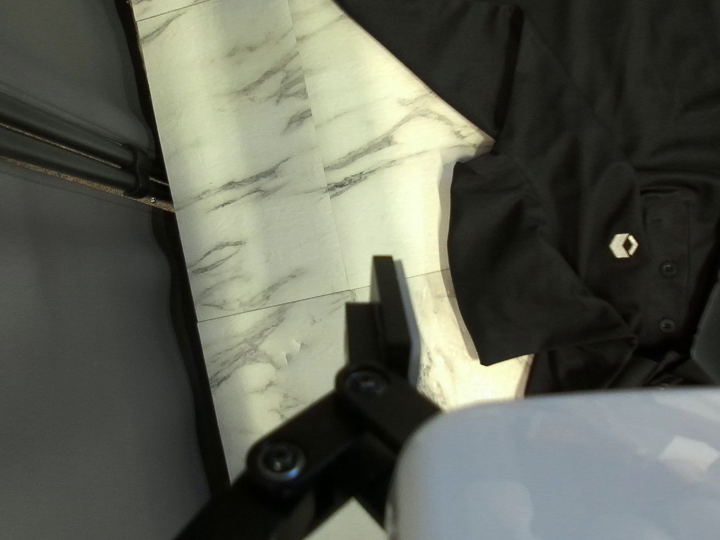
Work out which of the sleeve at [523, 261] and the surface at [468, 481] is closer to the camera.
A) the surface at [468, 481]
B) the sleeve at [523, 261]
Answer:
A) the surface at [468, 481]
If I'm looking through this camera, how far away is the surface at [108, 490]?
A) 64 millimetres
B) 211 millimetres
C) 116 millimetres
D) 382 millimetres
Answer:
D) 382 millimetres
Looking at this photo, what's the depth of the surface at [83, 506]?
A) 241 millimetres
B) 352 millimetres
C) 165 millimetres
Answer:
B) 352 millimetres
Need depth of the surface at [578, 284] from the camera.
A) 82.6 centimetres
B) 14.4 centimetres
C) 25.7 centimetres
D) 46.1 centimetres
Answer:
D) 46.1 centimetres
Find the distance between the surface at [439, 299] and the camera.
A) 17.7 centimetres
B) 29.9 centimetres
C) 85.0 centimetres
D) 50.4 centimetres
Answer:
D) 50.4 centimetres
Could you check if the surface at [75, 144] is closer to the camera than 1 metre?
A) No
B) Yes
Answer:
B) Yes
